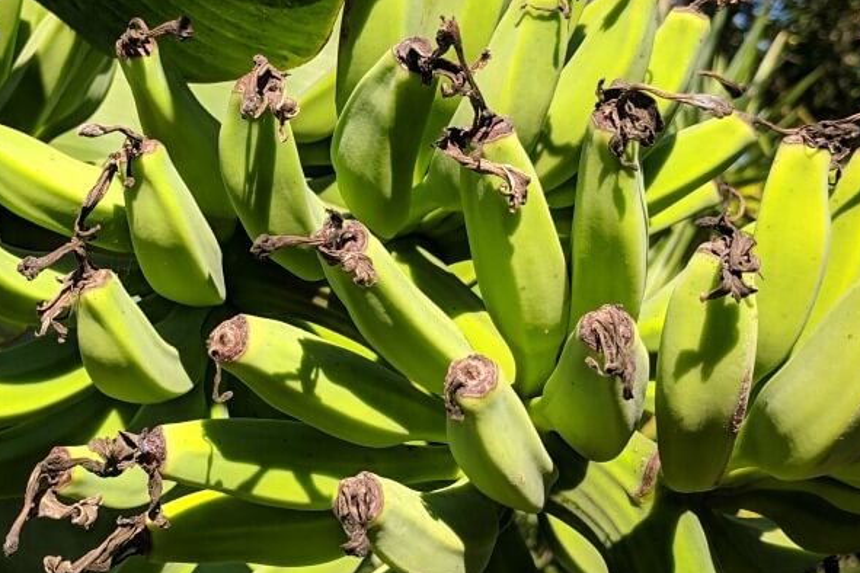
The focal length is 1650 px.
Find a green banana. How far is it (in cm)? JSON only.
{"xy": [258, 460], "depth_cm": 60.2}
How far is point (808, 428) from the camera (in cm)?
58.2
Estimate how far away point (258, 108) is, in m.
0.595
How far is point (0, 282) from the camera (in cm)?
63.0
